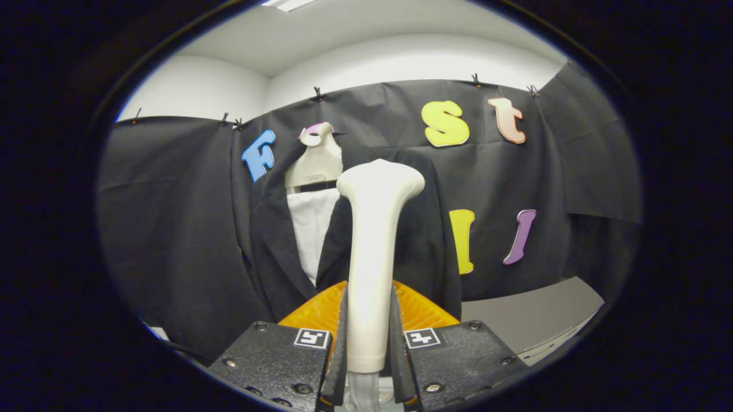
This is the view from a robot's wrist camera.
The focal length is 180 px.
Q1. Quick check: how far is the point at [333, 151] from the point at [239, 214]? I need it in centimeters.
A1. 82.6 cm

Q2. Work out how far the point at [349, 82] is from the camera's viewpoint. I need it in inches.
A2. 28.9 in

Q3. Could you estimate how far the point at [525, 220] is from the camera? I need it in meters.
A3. 0.583 m

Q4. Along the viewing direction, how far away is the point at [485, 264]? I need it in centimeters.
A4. 64.7 cm

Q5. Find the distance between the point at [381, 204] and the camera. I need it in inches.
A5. 5.5 in

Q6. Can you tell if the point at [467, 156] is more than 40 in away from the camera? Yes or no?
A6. No

